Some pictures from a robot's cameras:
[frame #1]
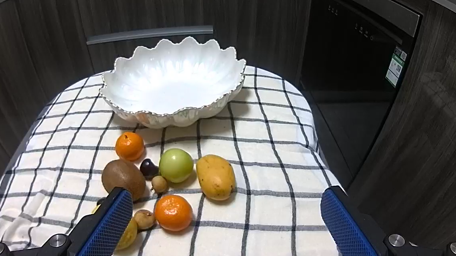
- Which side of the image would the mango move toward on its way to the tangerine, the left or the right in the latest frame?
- Left.
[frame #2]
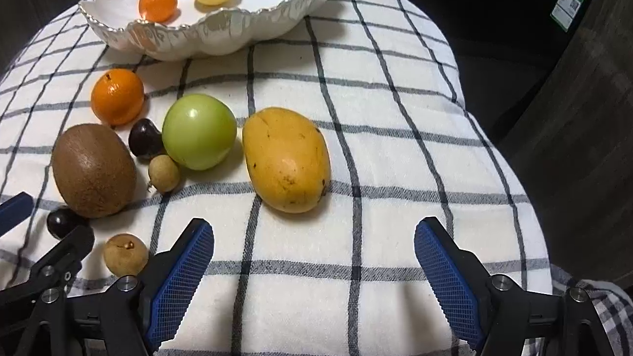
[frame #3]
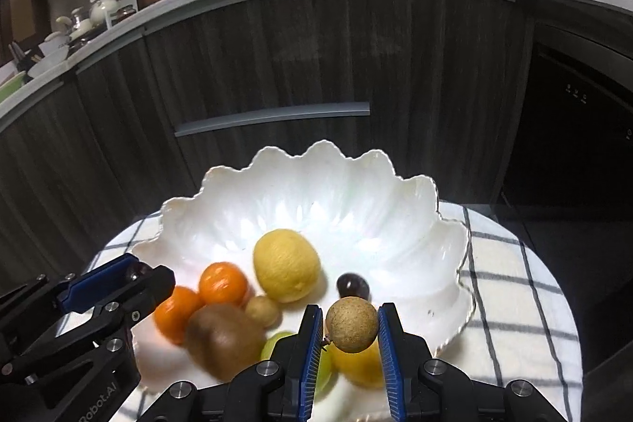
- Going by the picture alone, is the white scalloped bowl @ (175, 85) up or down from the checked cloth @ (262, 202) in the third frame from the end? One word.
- Up.
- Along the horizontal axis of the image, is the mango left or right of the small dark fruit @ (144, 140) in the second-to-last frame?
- Right.
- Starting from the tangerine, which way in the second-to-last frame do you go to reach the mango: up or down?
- Down.
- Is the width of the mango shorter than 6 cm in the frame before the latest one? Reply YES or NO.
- YES.
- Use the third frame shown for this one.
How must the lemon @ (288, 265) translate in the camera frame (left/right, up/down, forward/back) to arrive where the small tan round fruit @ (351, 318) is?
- 4.6 cm right, 1.0 cm down, 10.4 cm back.
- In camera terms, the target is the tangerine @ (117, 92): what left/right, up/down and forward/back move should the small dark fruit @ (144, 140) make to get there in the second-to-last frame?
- 3.3 cm left, 3.6 cm up, 1.0 cm forward.
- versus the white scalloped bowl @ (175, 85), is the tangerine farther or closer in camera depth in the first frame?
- Closer.
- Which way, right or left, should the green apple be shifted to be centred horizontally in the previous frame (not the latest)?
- Right.
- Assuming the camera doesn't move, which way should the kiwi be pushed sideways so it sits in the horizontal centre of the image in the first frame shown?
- Right.
